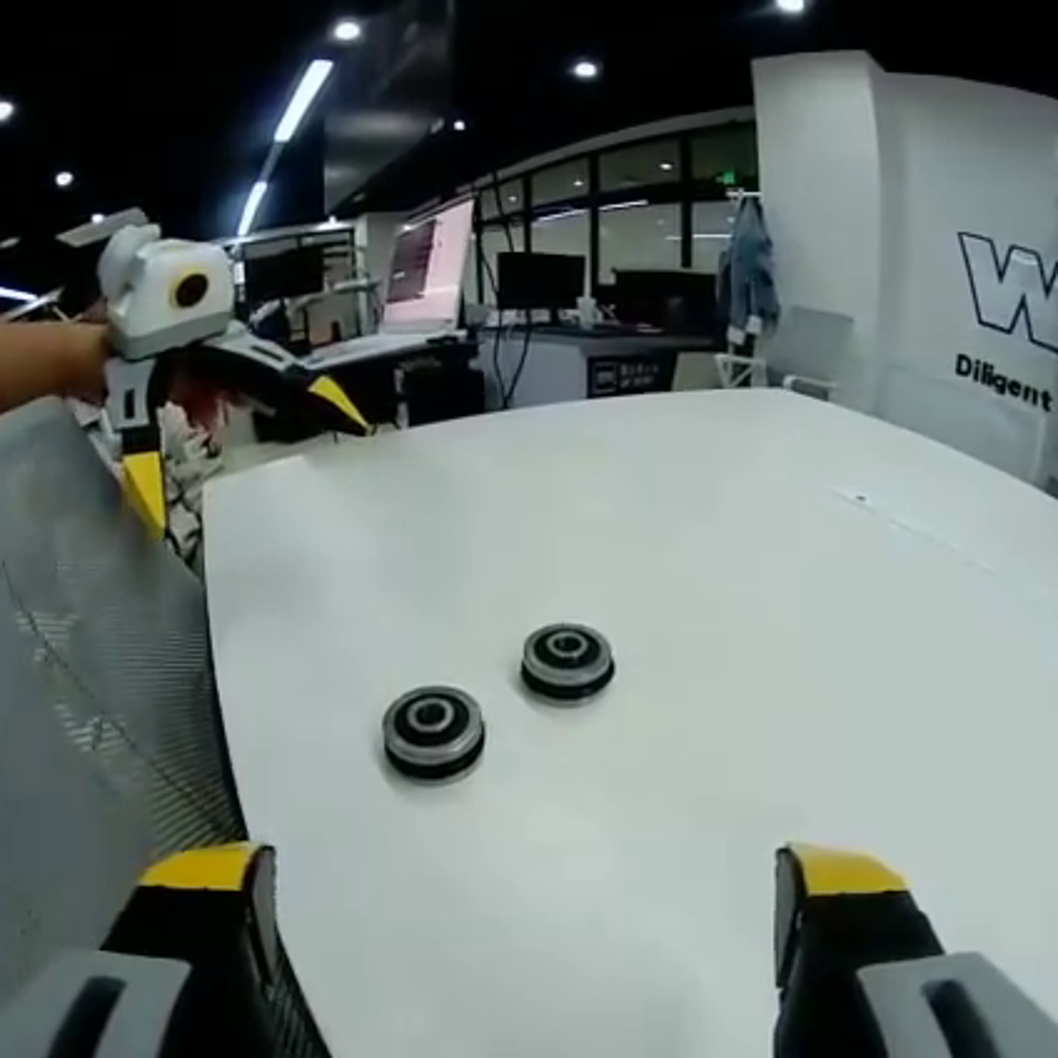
Question: For a two-finger grasp, how wide is the small metal wheel near (437,722)?
Answer: Roughly 40 mm.

